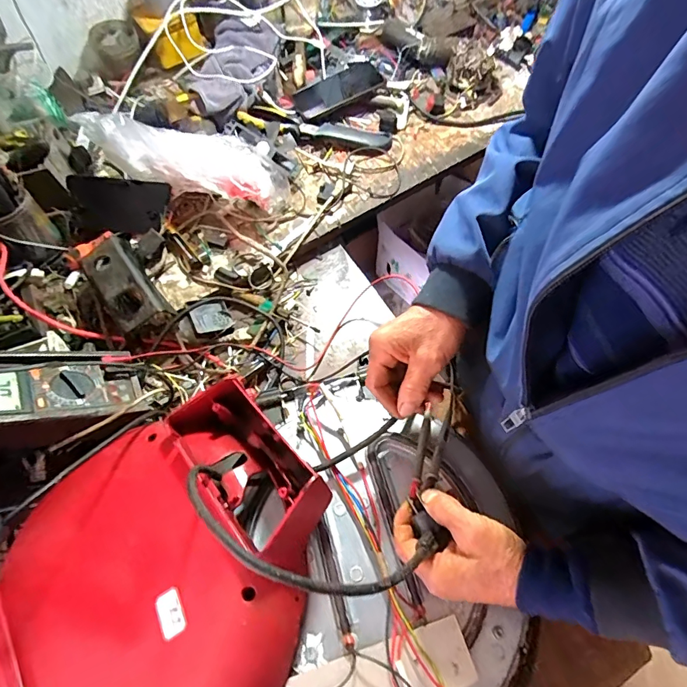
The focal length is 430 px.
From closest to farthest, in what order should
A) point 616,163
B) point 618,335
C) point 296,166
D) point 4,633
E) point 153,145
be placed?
point 616,163 → point 618,335 → point 4,633 → point 153,145 → point 296,166

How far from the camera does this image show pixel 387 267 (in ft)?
4.900

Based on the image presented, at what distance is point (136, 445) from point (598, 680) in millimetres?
548

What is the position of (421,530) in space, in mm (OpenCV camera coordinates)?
(73, 175, 404)

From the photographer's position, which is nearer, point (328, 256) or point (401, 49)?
point (328, 256)

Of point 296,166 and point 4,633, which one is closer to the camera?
point 4,633

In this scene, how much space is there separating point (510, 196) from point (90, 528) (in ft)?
1.705

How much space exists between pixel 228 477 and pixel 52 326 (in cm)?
36.9

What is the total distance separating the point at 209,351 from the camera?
0.603 meters

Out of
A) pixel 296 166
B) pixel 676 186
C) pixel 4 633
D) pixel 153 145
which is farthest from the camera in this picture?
pixel 296 166

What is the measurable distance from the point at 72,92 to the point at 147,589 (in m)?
0.816

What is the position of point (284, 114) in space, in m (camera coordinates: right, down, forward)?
(-0.104, -0.402, 0.761)

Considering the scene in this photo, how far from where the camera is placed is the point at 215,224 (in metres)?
0.694

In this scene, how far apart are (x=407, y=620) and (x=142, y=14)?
3.369 ft

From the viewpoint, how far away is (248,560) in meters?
0.285

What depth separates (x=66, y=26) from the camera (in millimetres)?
792

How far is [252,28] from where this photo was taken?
823 millimetres

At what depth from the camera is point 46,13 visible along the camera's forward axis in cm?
75.8

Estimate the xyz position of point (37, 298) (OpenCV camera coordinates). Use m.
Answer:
(-0.464, -0.067, 0.655)

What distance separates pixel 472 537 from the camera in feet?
1.187

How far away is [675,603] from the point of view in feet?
0.938

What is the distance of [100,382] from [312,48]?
70.8cm

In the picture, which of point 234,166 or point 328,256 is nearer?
point 234,166
